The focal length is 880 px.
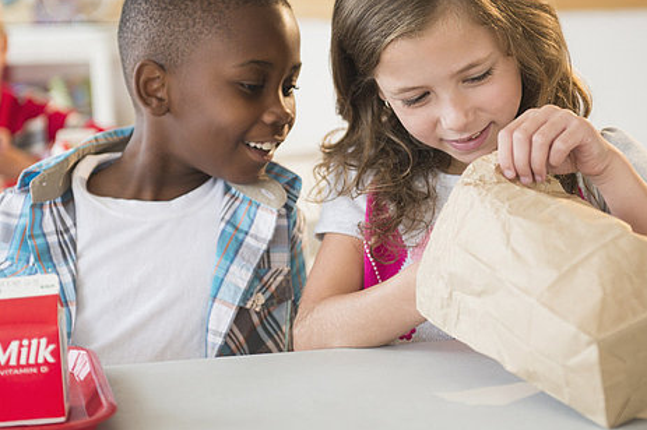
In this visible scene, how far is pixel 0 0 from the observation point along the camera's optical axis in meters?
3.38

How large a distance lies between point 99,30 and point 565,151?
291 centimetres

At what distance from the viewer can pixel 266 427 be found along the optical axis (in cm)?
75

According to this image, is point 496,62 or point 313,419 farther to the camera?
point 496,62

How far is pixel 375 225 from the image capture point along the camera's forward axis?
48.0 inches

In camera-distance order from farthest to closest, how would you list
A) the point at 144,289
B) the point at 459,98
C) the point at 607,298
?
the point at 144,289 > the point at 459,98 > the point at 607,298

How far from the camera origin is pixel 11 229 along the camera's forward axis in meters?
1.22

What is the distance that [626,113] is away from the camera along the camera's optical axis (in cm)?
361

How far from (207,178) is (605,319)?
0.80m

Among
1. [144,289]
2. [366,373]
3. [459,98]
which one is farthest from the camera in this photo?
[144,289]

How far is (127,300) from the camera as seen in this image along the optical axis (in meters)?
1.25

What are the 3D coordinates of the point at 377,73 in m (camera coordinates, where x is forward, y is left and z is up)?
(1.14, -0.07, 0.18)

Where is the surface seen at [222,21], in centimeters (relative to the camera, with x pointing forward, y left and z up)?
(123, 14, 27)

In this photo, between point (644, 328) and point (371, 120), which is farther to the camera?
point (371, 120)

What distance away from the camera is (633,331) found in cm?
66

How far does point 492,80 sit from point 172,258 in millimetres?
523

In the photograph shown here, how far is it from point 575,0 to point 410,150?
2.56m

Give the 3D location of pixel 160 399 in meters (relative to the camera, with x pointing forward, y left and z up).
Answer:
(0.82, 0.15, -0.17)

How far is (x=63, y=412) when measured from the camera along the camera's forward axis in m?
0.75

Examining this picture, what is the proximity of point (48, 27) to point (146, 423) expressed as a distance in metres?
3.00

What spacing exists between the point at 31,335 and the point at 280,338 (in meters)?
0.58

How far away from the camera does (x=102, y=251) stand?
125 cm

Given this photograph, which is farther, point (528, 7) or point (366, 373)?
point (528, 7)
